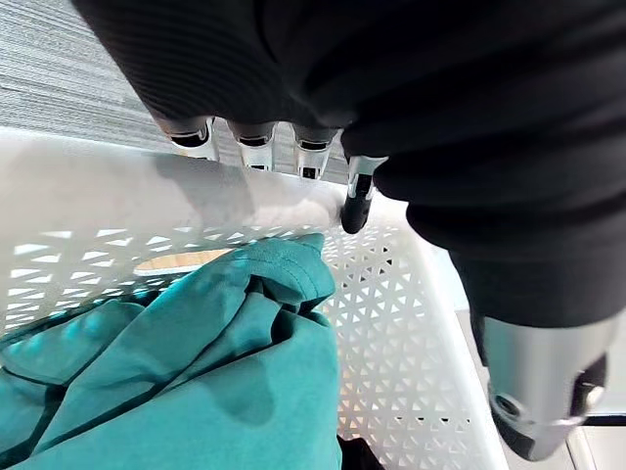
I need to know which of point column 399, row 359 and point column 58, row 199 is farther from the camera.
A. point column 58, row 199 B. point column 399, row 359
B
So how far away from us is point column 22, row 276 in this picture?
A. 3.5 centimetres B. 7.5 centimetres
B
distance from camera to point column 469, row 396?
A. 18.4 centimetres B. 11.3 centimetres
A
I need to know which of point column 440, row 242 and point column 179, row 274 is farther from the camera.
A. point column 179, row 274 B. point column 440, row 242
A
Depth estimate for point column 588, row 420, please.
A. 151.8 centimetres B. 41.3 centimetres C. 21.6 centimetres D. 79.2 centimetres
C
